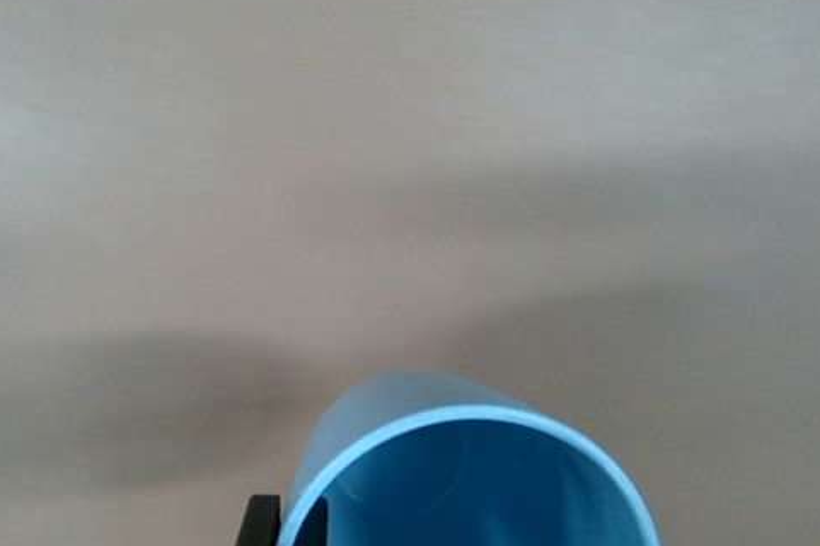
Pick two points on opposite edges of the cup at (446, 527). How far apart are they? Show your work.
Actual span ~ 7.6 cm
Edges: (285, 520), (658, 538)
Span in the image = sqrt((658 - 285)**2 + (538 - 520)**2) = 373 px
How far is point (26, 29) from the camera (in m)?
0.277
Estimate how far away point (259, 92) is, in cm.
29.0
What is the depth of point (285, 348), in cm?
31.8
